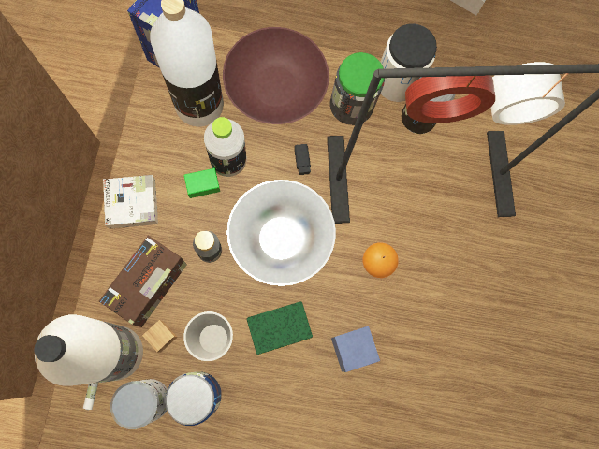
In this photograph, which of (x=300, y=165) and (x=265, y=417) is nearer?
(x=265, y=417)

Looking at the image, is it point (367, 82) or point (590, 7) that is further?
point (590, 7)

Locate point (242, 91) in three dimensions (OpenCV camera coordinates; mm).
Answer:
(-102, -241, 1081)

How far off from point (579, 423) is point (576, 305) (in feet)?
0.64

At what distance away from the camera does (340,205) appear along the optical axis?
1.04 m

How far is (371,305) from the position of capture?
1017 mm

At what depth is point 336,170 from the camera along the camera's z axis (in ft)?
3.46

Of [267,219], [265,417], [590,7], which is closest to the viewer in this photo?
[265,417]

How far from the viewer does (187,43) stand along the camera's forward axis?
82.7 cm

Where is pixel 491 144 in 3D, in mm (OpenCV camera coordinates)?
(348, -145, 1082)

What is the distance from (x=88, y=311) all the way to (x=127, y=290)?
4.41 inches

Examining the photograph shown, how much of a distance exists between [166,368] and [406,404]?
0.40m

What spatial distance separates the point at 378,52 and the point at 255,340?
1415 mm

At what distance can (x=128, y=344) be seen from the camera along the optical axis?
883 mm

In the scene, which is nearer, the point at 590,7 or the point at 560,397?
the point at 560,397

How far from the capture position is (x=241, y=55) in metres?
1.08

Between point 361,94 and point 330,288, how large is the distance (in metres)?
0.33

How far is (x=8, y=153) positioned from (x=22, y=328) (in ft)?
1.70

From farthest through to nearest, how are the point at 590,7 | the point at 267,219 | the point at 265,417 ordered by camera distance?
1. the point at 590,7
2. the point at 267,219
3. the point at 265,417

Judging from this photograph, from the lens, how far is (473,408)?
3.238 feet

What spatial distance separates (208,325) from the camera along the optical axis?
0.99 meters

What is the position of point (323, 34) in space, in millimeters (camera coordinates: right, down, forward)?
(84, -667, 2092)

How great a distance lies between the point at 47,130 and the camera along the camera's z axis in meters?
1.55
